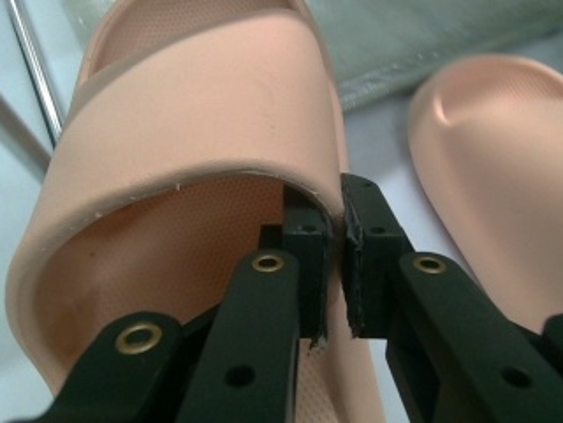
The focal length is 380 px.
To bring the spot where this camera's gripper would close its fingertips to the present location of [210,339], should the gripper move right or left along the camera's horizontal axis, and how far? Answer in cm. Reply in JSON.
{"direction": "left", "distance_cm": 2.7}

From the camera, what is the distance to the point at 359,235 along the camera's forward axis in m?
0.085

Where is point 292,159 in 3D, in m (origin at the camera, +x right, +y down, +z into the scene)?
(0.003, -0.013, 0.095)

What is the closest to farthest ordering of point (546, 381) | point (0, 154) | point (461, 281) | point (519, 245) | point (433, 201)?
point (546, 381), point (461, 281), point (519, 245), point (433, 201), point (0, 154)

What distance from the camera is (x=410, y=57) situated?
0.813ft

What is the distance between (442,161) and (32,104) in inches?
8.94

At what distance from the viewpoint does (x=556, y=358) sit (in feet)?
0.186

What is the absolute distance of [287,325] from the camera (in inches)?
2.42

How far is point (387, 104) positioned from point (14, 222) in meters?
0.211

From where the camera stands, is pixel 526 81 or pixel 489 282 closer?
pixel 489 282

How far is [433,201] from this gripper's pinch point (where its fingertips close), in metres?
0.099

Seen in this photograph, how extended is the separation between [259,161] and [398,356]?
0.053 meters

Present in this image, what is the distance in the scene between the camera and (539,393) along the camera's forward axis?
4.6 centimetres

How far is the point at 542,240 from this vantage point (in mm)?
135

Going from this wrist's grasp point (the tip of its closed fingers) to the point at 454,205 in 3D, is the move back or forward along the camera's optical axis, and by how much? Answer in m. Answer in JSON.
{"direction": "forward", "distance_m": 0.061}

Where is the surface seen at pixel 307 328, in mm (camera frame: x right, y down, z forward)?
(6, 26, 85)

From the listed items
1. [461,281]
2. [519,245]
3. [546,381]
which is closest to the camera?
[546,381]

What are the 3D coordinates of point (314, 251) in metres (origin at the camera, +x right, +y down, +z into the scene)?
(0.007, 0.009, 0.084)

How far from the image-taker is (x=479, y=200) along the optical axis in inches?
6.28

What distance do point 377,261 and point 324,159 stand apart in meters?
0.034

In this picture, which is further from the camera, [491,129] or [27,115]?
[27,115]

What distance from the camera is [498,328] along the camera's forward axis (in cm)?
5.7

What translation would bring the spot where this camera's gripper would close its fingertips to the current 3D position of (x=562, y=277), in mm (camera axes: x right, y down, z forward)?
(84, 16, 17)

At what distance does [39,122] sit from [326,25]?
0.620 feet

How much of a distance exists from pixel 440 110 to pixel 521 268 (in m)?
0.083

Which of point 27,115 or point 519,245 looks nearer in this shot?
point 519,245

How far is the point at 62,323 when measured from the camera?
0.115 metres
